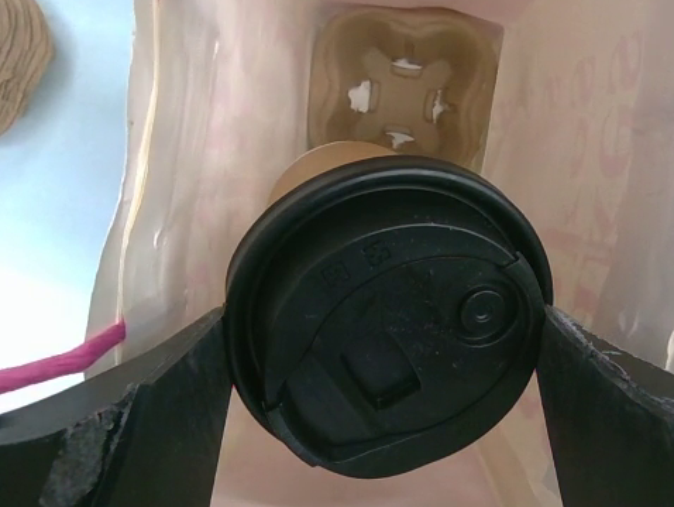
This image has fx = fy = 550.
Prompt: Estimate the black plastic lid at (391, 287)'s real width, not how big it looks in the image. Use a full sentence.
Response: Width-wise, the black plastic lid at (391, 287) comes in at 85 millimetres.

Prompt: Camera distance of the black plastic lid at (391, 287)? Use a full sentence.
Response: Seen from the camera, the black plastic lid at (391, 287) lies at a depth of 129 millimetres.

